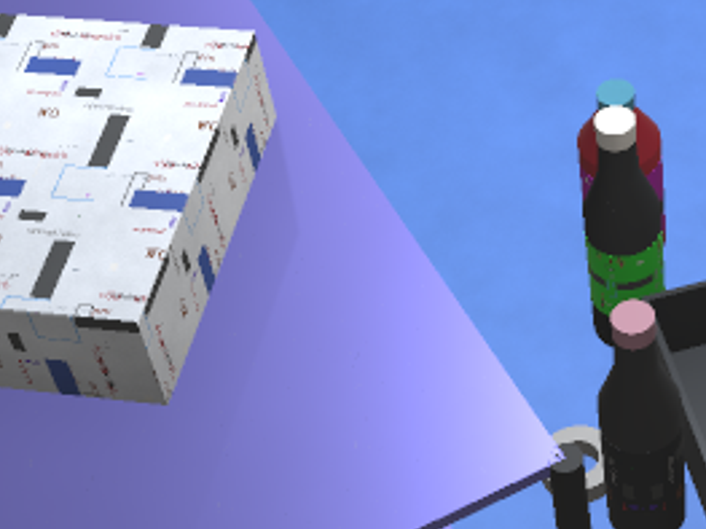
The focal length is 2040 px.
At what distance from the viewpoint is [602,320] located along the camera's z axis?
1633mm

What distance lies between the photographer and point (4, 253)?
3.000 feet

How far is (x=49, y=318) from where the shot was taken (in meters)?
0.888

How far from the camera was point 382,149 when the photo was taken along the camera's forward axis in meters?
1.841

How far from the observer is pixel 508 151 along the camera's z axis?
1.816m

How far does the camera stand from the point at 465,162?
181.5 centimetres

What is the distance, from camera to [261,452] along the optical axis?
89.2 cm
